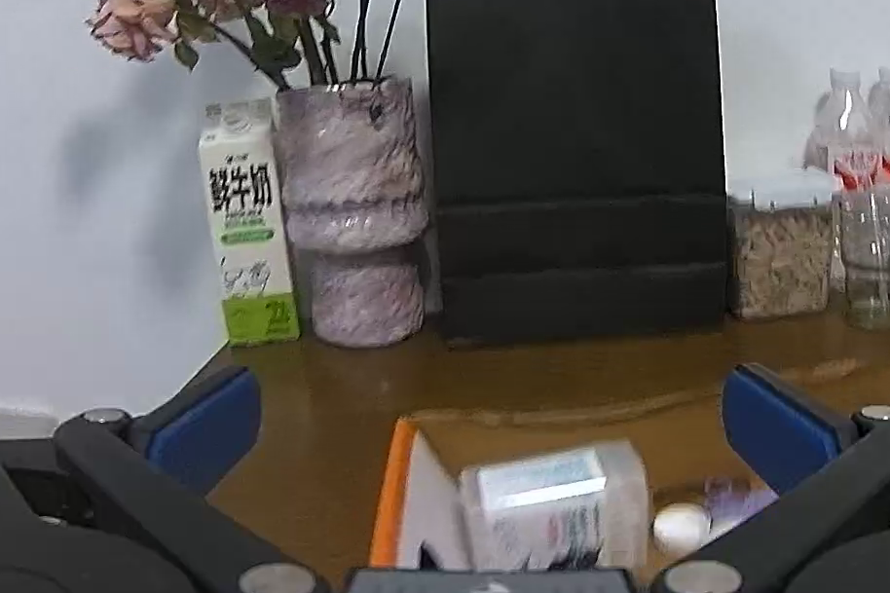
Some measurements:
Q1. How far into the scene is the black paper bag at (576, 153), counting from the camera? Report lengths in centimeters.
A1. 62.6 cm

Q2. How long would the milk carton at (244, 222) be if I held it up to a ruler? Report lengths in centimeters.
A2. 23.8 cm

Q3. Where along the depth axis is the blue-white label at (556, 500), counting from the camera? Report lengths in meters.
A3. 0.302 m

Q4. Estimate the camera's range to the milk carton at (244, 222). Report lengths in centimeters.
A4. 66.5 cm

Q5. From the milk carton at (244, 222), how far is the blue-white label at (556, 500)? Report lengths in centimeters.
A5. 46.2 cm

